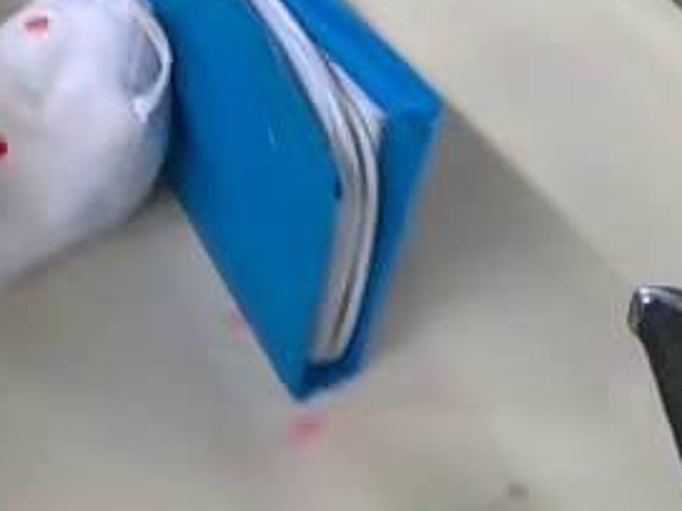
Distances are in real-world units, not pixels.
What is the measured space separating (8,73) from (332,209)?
0.295ft

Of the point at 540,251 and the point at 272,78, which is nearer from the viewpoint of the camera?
the point at 272,78

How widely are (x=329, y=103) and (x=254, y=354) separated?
7.5 centimetres

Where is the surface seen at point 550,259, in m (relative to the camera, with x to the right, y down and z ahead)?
(0.052, 0.001, 0.262)

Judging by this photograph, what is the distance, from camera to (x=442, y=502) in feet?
0.728

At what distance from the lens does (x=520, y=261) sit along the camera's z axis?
26.2cm

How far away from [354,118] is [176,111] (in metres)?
0.080

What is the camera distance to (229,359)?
24.1 centimetres

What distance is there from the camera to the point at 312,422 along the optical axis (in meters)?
0.232

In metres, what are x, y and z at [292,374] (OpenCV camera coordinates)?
(-0.012, 0.028, 0.233)

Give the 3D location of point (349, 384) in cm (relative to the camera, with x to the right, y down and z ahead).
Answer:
(0.1, 3.1, 23.8)

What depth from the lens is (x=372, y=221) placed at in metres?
0.200

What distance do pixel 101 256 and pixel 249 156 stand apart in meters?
0.058

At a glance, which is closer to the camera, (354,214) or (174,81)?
(354,214)

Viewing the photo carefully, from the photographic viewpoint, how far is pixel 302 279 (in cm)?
21.8

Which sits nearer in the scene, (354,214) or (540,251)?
(354,214)

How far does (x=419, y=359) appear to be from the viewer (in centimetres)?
24.3

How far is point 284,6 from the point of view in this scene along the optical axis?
20.7 centimetres

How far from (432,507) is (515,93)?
133 mm

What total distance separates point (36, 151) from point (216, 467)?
8.5 cm

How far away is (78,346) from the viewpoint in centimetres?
24.2
